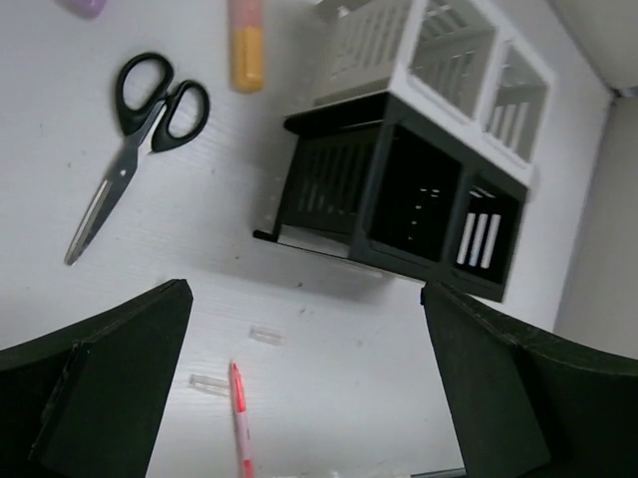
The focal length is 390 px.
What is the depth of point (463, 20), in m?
0.291
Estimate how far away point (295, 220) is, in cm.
30.9
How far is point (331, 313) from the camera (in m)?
0.397
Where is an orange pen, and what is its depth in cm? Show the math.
Pixel: (253, 59)
Edges: (232, 46), (262, 45)
Apparent size = sqrt((262 - 232)^2 + (46 - 45)^2) = 30 px
Real size: about 2.3 cm
Depth = focal length * real size / apparent size = 390 * 2.3 / 30 = 29.9 cm
